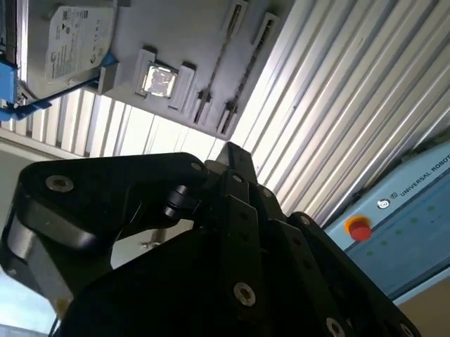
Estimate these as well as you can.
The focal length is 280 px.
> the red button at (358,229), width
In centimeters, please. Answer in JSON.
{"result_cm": 3.4}
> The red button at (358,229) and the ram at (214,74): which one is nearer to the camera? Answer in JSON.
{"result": "ram"}
